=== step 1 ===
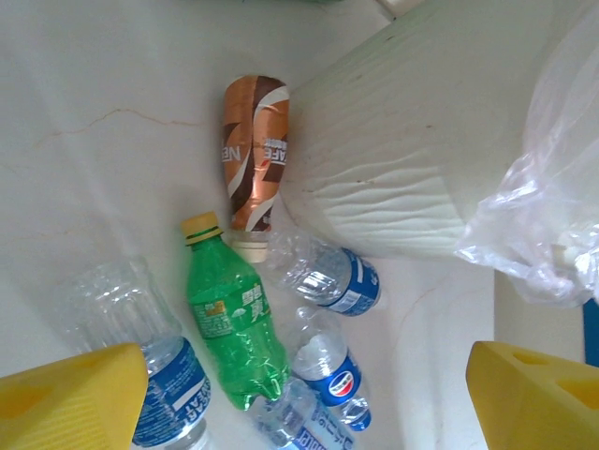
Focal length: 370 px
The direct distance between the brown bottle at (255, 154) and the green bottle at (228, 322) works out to 140 mm.
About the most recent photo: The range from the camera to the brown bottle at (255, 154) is 315 mm.
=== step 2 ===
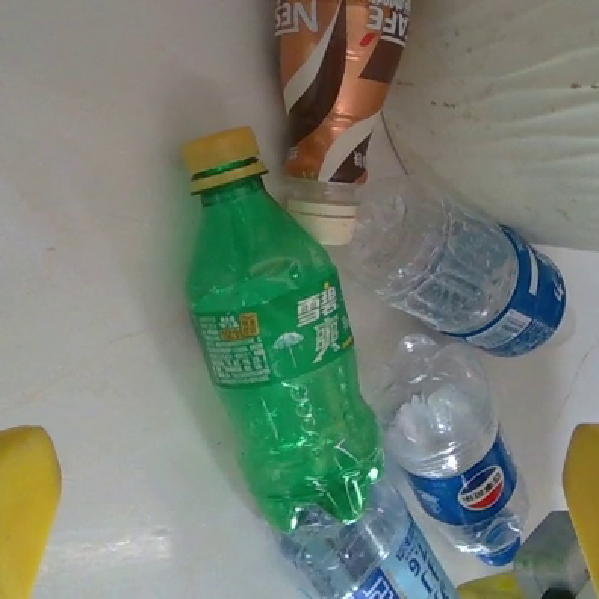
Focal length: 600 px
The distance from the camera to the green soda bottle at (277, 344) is 221 mm.
